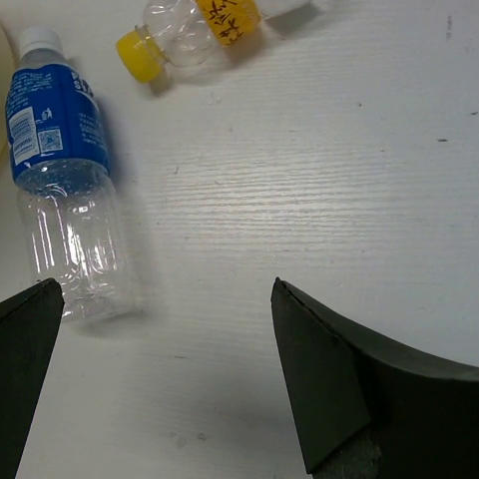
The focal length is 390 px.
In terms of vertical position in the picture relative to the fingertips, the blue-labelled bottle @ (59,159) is further up.
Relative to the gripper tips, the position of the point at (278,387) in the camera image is lower.
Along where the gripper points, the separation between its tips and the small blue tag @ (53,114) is 0.135 m.
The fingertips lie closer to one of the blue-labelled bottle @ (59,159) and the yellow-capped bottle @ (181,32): the blue-labelled bottle.
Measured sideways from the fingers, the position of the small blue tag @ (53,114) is 0.075 m left.
